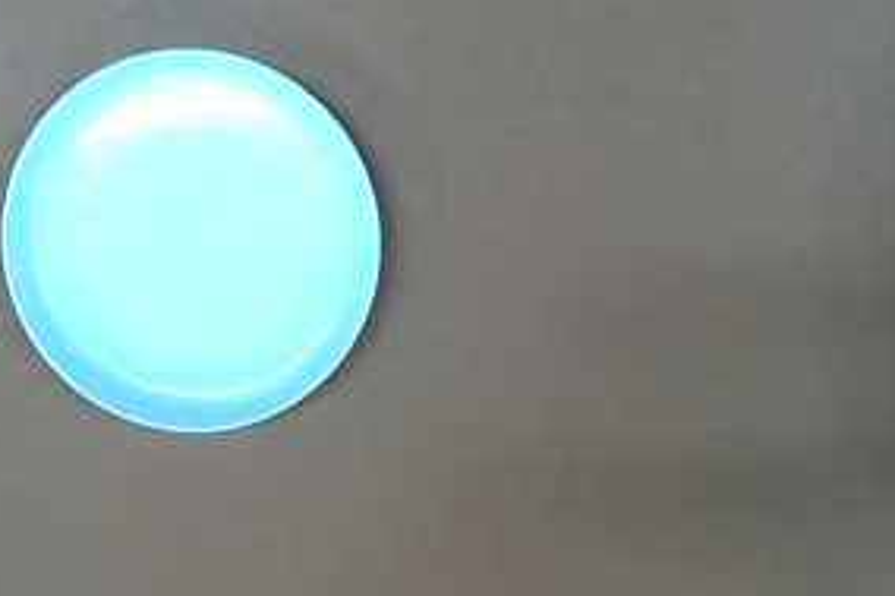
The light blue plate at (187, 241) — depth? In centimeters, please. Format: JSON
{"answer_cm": 60.1}
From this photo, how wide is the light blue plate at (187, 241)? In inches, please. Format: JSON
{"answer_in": 7.3}
